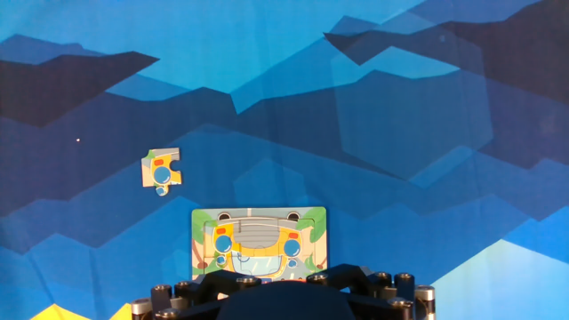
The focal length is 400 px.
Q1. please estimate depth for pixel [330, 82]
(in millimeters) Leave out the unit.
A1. 443

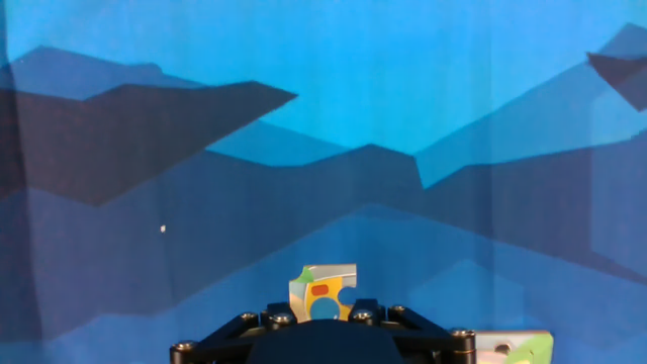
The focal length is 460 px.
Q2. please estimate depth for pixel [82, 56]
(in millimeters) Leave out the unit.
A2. 278

